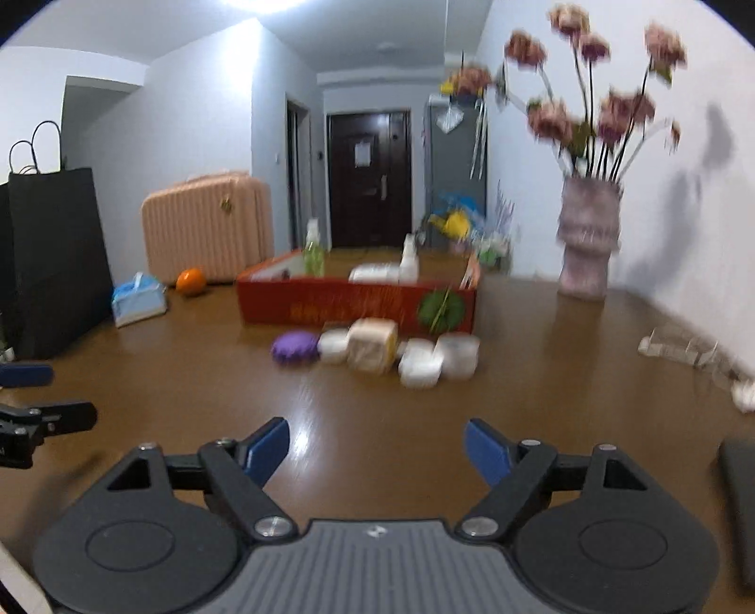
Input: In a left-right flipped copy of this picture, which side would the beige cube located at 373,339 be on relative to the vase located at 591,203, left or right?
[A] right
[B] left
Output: [A]
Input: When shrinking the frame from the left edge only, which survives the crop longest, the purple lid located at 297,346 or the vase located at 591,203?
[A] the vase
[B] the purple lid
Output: [A]
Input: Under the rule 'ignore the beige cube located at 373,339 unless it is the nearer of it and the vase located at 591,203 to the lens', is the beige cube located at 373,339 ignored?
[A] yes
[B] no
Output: [B]
